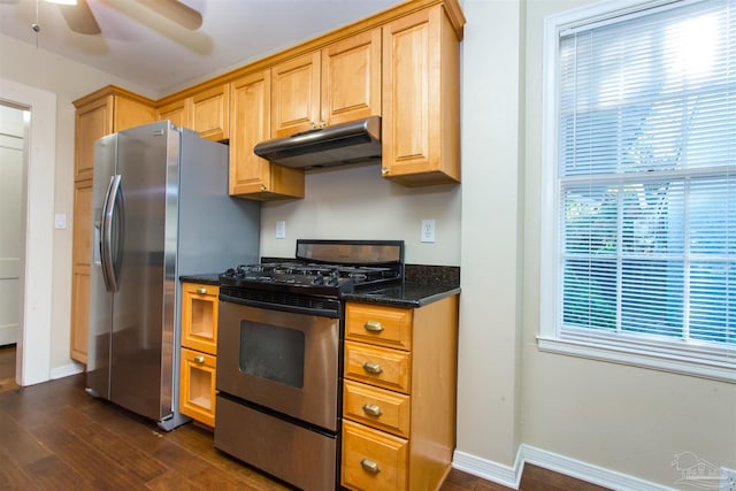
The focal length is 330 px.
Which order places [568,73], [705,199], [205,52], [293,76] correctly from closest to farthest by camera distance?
[705,199]
[568,73]
[293,76]
[205,52]

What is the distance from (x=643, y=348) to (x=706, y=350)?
0.22 meters

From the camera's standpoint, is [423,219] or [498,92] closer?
[498,92]

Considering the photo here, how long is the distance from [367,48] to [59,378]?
11.5 feet

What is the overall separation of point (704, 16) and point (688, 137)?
539mm

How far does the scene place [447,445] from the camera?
1.70 m

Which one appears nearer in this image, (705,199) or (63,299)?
(705,199)

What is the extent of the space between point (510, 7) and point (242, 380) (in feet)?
7.63

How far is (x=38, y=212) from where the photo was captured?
2668 millimetres

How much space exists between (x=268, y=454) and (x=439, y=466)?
2.72 ft

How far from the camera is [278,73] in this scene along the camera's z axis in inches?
85.2

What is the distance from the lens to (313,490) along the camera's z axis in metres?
1.47

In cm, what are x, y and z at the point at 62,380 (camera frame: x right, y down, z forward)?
(-254, 112, 274)

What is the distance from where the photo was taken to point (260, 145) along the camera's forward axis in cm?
206

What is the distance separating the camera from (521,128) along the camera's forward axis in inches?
67.4

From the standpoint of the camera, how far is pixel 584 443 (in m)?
1.67

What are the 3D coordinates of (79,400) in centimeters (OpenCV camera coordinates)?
(-207, 112, 238)

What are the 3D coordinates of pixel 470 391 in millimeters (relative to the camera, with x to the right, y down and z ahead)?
(534, 758, 1714)

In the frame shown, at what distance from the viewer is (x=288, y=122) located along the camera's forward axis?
2.12 m

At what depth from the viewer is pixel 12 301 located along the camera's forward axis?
3592 millimetres

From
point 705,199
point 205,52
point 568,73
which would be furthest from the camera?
point 205,52

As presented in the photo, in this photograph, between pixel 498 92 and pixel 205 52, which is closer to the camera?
pixel 498 92

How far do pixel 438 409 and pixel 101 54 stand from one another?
3693 mm
